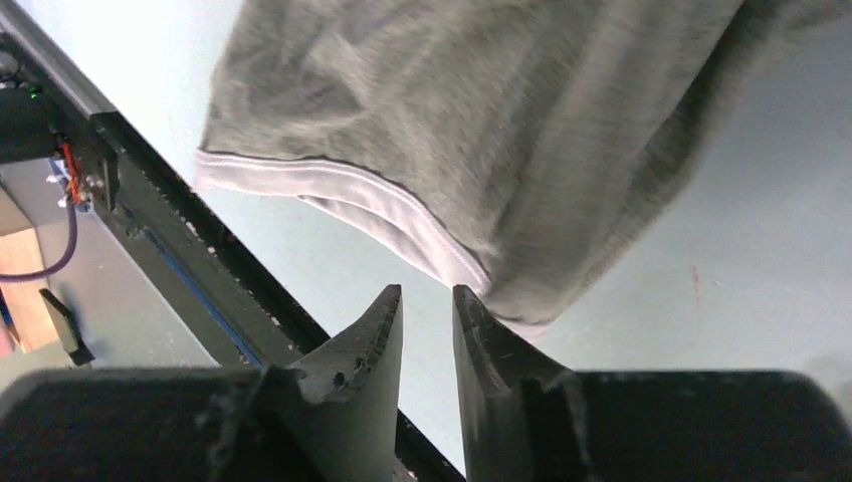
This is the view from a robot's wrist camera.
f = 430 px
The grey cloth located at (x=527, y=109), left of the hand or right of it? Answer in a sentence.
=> The lateral correction needed for the grey cloth located at (x=527, y=109) is to the right.
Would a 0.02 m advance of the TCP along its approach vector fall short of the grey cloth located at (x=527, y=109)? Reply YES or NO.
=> YES
